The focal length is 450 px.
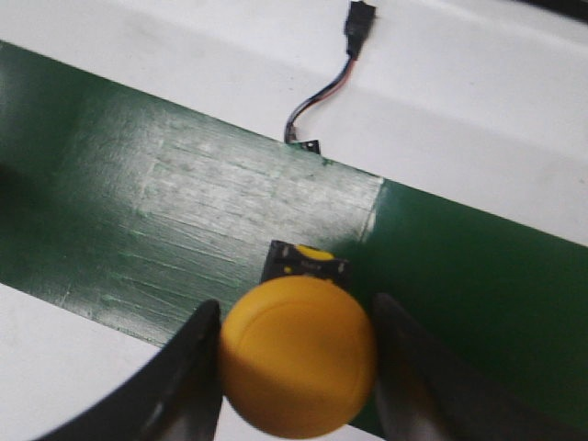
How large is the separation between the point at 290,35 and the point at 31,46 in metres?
0.213

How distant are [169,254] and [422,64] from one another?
236mm

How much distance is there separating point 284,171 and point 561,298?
6.99 inches

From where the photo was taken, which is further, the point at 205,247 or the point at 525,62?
the point at 525,62

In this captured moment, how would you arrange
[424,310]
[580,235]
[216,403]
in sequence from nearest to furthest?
[216,403] < [424,310] < [580,235]

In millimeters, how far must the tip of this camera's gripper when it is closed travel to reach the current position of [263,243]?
166

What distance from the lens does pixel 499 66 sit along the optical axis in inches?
13.61

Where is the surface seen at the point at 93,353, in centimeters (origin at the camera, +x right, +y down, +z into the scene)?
(-15.5, 11.2, 35.6)

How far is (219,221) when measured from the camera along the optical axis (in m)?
0.284

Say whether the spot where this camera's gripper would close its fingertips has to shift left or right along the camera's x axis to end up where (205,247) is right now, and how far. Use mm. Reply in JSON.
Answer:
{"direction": "left", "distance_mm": 57}

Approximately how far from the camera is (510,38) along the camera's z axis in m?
0.347

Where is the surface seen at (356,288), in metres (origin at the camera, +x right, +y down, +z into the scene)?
(0.040, 0.048, 0.274)

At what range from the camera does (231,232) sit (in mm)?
283

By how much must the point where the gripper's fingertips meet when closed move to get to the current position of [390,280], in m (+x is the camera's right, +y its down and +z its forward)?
(0.056, 0.011, 0.155)

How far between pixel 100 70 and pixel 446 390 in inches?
14.70

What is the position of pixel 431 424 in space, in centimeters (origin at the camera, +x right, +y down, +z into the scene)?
(2.1, 3.3, 7.0)

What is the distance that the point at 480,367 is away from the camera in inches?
10.39

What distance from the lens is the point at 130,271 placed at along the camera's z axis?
287mm

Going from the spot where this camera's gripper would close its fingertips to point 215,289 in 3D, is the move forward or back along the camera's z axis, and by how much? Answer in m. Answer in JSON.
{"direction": "forward", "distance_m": 0.165}

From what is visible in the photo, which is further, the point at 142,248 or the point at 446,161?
the point at 446,161

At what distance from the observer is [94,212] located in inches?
11.52

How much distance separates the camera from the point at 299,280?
10.8 centimetres

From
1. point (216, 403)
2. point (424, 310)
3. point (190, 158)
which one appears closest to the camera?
point (216, 403)

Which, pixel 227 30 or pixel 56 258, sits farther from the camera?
pixel 227 30

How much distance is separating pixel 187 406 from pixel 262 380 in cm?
2.2

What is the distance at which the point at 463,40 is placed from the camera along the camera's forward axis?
0.350 meters

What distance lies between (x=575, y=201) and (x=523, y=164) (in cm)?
4.5
